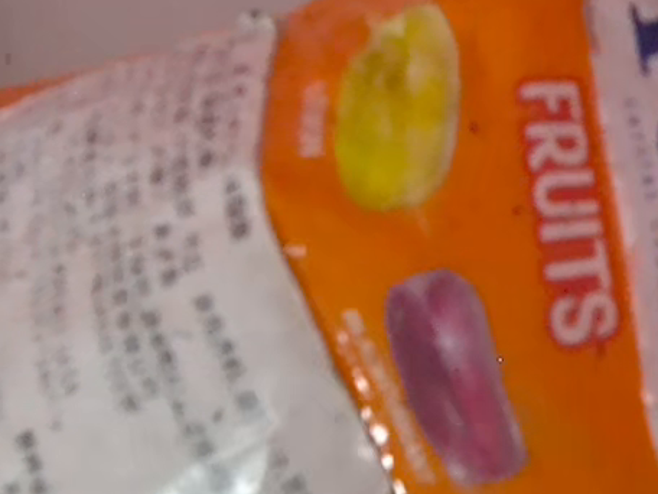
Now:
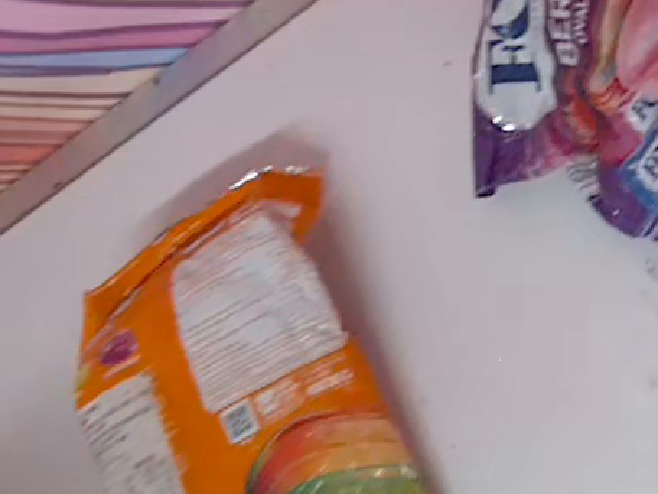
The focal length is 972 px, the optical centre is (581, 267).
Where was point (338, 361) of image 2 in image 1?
out of view
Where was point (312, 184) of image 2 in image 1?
out of view
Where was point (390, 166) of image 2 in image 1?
out of view
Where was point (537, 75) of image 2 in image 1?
out of view
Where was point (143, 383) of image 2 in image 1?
out of view
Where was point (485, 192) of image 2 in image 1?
out of view
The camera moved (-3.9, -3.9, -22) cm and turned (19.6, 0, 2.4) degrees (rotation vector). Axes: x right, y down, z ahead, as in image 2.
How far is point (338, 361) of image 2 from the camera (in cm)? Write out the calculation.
Match in image 1: out of view, so can't triangulate
Depth by eye ≈ 35.6 cm
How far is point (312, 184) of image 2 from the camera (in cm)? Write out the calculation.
Match in image 1: out of view, so can't triangulate
Depth by eye ≈ 39.5 cm
